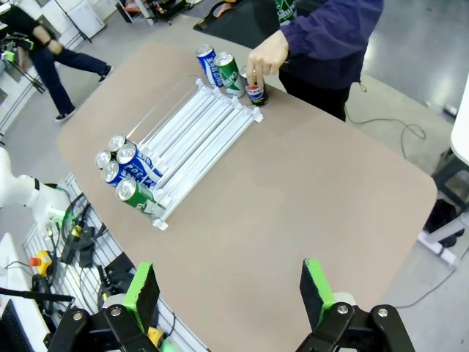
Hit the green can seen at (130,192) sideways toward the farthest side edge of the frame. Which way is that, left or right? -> right
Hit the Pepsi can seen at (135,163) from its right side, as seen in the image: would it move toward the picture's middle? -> no
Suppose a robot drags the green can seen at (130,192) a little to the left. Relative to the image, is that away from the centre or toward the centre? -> away from the centre
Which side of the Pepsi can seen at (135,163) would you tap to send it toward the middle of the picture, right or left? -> left
